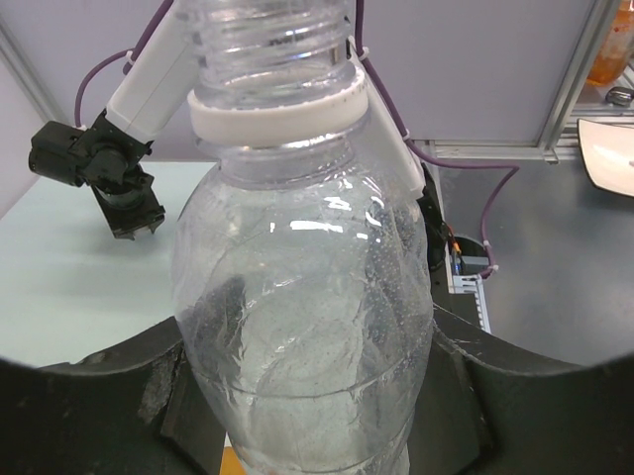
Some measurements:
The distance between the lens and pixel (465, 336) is 8.8 centimetres.
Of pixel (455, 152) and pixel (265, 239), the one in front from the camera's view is pixel (265, 239).
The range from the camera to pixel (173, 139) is 85.7 centimetres.
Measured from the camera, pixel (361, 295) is 6.9 centimetres away.
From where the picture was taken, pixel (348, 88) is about 6.5 centimetres away.
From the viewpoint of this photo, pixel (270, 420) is 7.2 centimetres away.
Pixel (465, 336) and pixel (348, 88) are 6.0 centimetres apart.
